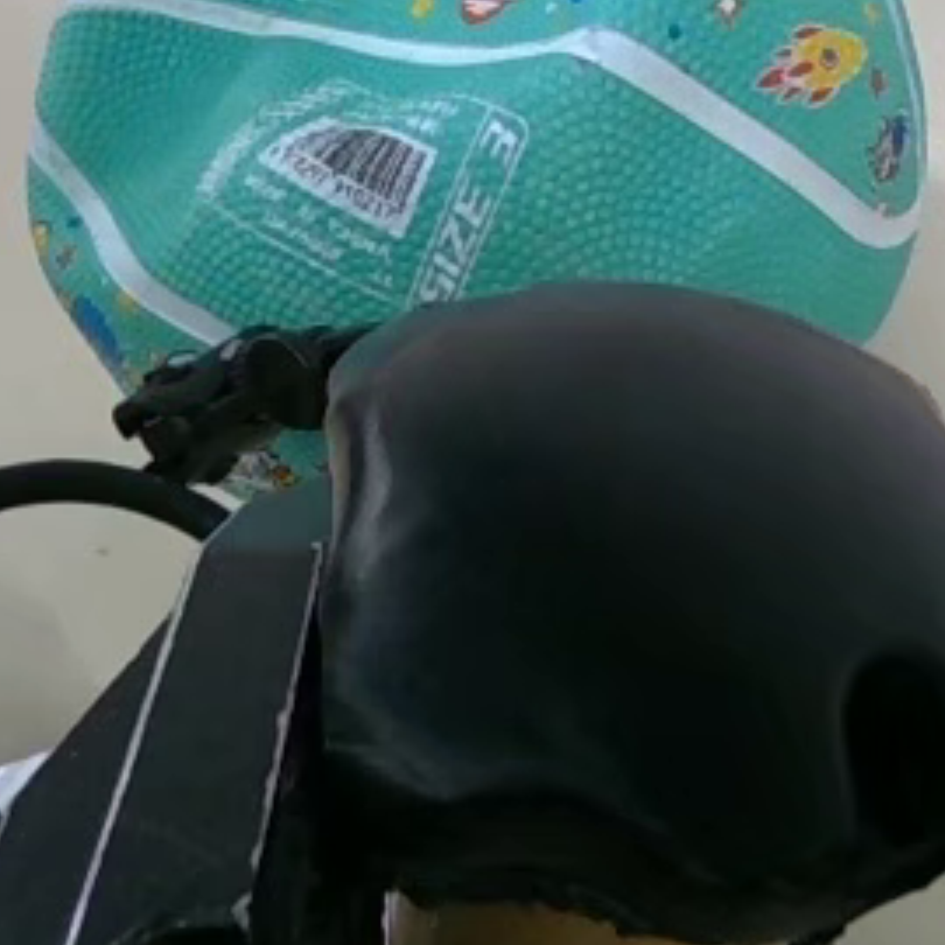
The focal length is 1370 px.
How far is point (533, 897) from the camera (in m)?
0.062
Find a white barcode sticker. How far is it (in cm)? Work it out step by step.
Position in the image: (358, 169)
Endpoints: (329, 204), (369, 126)
Size in pixels = √((369 − 329)² + (204 − 126)²) = 88 px
True size ≈ 1.4 cm
Depth = focal length × true size ÷ size in pixels = 1370 × 1.4 ÷ 88 = 21.8 cm
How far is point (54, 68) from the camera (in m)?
0.262
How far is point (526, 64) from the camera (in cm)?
21.4
